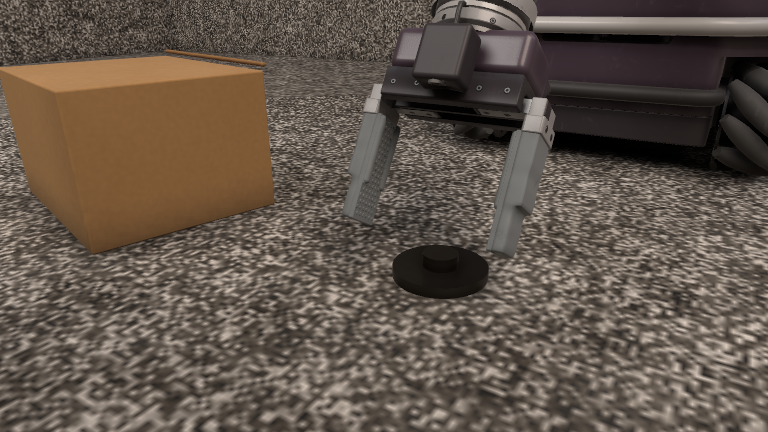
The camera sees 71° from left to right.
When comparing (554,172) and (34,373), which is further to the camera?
(554,172)

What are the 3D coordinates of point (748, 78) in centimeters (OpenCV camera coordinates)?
(38.8, -14.6, 57.2)

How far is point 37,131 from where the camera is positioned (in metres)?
0.464

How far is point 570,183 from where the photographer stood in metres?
0.590

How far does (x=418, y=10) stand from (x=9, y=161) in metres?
1.291

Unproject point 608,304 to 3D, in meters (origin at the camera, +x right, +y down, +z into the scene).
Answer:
(0.148, 0.058, 0.354)

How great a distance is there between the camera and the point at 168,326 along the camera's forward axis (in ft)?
1.097

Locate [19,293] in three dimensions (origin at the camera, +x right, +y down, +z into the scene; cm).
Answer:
(-25.4, 5.4, 37.5)

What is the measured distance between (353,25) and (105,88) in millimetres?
1532

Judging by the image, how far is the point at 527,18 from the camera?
0.346 metres

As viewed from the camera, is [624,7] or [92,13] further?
[92,13]

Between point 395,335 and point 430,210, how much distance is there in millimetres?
212

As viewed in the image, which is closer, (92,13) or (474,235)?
(474,235)

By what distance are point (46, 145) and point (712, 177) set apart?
67.2 cm

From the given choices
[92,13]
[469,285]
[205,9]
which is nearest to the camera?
[469,285]

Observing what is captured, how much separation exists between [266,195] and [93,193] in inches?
6.11

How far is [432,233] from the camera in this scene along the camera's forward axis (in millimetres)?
465

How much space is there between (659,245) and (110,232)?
44.6cm

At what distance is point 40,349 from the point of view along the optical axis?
1.028ft

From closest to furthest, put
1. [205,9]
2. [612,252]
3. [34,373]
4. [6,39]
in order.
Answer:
1. [34,373]
2. [612,252]
3. [6,39]
4. [205,9]

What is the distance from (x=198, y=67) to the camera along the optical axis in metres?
0.515

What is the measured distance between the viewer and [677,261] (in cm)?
41.2

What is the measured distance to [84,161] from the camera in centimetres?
40.7
